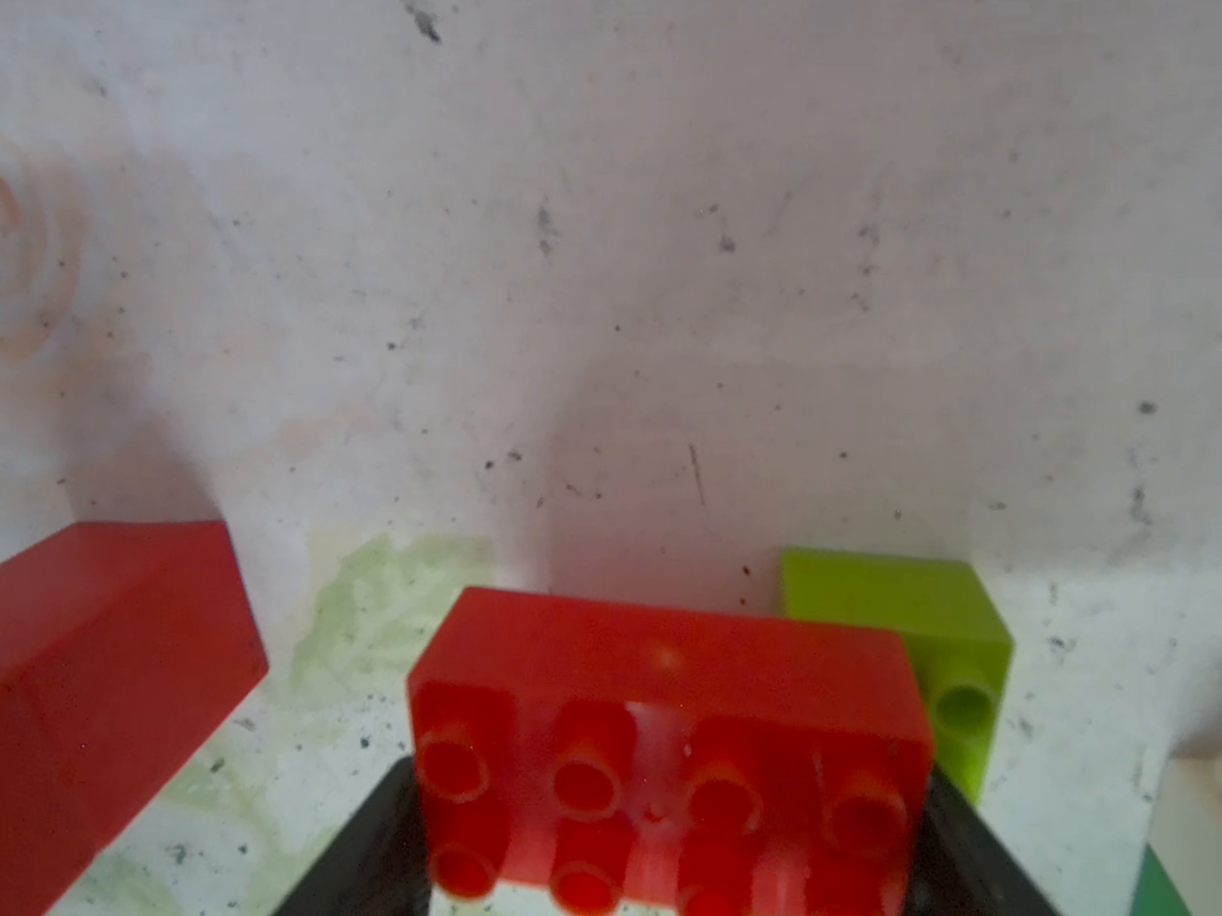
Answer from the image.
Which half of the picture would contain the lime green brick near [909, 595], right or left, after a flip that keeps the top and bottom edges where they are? left
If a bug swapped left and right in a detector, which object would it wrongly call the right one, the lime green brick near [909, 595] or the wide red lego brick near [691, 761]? the wide red lego brick
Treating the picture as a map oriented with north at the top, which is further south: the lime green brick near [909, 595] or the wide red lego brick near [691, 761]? the wide red lego brick
